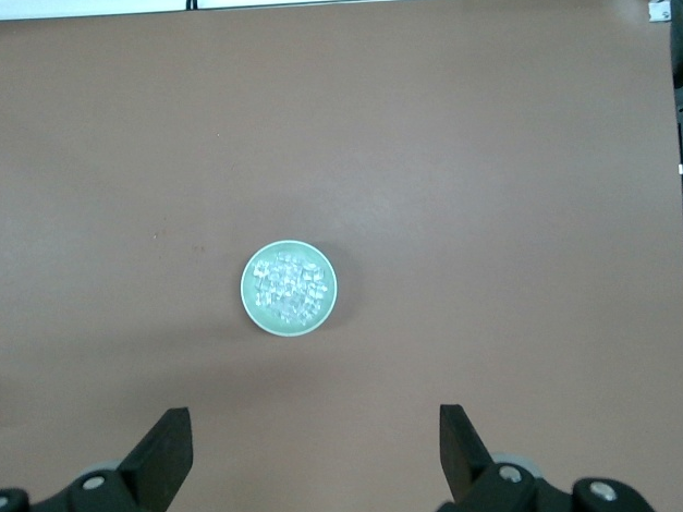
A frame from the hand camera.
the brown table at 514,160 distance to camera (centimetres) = 66.1
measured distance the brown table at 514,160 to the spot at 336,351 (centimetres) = 40.9
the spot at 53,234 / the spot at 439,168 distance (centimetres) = 58.9
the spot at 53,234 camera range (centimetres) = 62.1
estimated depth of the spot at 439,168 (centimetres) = 65.4
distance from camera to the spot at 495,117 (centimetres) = 65.8
